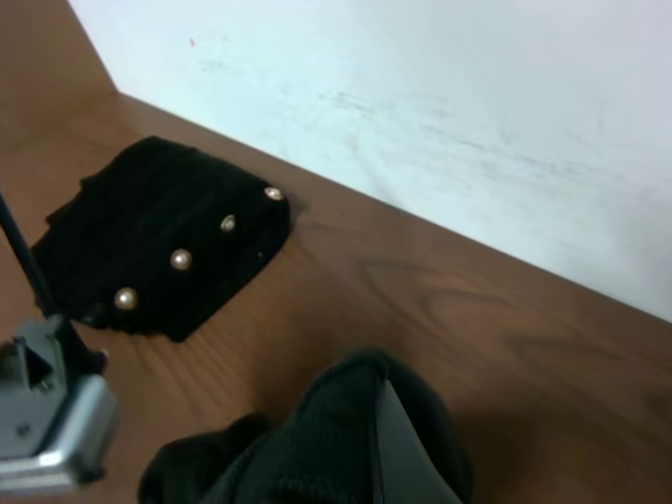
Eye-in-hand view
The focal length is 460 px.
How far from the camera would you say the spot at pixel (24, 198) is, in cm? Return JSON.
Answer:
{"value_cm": 76}
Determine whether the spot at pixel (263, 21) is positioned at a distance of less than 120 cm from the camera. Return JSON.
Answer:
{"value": true}
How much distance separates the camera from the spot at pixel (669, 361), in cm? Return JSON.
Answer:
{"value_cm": 42}
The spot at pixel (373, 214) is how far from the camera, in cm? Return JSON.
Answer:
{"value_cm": 62}
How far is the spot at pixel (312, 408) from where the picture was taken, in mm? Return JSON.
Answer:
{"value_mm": 79}
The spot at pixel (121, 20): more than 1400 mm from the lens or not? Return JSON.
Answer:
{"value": false}
